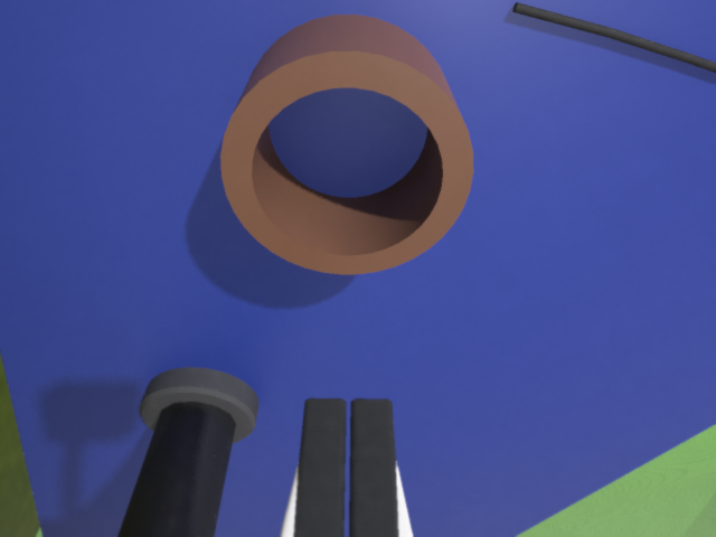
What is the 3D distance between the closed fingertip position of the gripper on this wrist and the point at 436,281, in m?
0.186

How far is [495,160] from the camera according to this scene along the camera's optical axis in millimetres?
228

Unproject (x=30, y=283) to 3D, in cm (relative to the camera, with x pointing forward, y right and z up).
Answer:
(28.2, -20.5, -0.9)

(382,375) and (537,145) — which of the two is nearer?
(537,145)

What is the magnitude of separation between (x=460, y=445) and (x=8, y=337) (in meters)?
0.381

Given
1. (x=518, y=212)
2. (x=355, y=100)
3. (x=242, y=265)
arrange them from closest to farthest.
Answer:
(x=355, y=100)
(x=518, y=212)
(x=242, y=265)

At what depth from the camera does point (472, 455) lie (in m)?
0.444

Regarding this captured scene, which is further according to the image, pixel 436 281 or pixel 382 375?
pixel 382 375

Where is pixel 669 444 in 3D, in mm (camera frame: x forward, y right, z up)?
(433, 299, -169)

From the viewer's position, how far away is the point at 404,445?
429 millimetres

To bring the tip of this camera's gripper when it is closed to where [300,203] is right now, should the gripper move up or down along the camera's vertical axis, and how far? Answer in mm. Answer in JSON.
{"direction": "up", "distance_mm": 67}

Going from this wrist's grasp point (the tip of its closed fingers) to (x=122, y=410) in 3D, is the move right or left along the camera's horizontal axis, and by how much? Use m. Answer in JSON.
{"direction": "left", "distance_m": 0.197}

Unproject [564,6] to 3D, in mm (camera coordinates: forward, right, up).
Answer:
(182, 83, 106)

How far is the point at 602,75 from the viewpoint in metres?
0.200

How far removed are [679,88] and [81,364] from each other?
1.339ft

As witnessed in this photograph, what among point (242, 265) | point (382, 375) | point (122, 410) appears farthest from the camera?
point (122, 410)

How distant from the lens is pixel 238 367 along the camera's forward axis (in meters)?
0.343

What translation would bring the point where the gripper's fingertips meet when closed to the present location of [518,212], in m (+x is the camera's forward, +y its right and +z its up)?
(0.142, 0.091, 0.066)

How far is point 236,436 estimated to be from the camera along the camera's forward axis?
37.4 centimetres

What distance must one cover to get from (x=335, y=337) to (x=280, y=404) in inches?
3.94

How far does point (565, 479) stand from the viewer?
1.584ft

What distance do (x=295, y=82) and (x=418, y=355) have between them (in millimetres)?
231

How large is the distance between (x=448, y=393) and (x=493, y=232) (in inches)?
6.52

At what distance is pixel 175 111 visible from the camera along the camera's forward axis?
0.209 meters

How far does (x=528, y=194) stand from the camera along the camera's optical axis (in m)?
0.241

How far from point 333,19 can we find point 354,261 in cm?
10.0
